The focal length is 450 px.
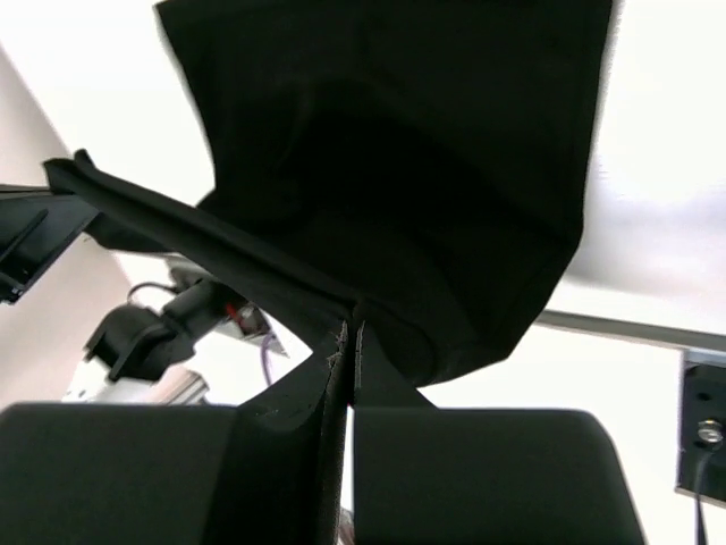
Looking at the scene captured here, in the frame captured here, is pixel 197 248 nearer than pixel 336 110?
Yes

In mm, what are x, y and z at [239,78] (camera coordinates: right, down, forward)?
(-99, -141, 329)

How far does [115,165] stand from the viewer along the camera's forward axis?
0.559 metres

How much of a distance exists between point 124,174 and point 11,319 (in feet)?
1.036

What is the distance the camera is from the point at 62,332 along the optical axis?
712 millimetres

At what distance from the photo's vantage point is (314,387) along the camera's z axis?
88 millimetres

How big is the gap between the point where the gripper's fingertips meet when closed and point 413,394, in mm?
66

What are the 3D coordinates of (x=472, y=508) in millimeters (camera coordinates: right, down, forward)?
(7, 16, 30)

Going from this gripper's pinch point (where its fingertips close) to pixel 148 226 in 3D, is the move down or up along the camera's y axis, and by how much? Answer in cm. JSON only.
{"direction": "up", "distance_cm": 3.9}

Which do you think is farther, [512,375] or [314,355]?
[512,375]

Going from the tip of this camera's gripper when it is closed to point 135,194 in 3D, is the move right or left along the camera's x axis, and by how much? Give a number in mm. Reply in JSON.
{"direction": "left", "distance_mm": 112}

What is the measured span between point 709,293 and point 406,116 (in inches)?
7.31

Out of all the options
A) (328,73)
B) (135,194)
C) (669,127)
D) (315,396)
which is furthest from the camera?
(328,73)

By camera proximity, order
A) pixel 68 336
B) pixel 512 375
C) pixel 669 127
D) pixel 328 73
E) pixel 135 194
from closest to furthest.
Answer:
pixel 669 127
pixel 135 194
pixel 328 73
pixel 512 375
pixel 68 336

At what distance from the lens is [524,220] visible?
256 mm

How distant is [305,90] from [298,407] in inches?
10.37

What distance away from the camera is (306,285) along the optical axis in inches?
7.02

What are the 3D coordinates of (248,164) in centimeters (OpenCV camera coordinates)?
(-10.4, -8.8, 37.3)

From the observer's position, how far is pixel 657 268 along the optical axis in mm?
229

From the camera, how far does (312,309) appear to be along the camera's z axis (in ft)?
0.580

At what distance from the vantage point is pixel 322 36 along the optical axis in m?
0.264

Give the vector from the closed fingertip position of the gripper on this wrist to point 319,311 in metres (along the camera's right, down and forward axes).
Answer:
(-0.015, -0.002, 0.026)

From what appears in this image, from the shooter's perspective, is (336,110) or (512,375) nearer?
(336,110)

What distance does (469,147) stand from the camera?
251 mm

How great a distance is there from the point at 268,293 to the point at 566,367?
21.5 cm

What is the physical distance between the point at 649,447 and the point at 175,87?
1.529ft
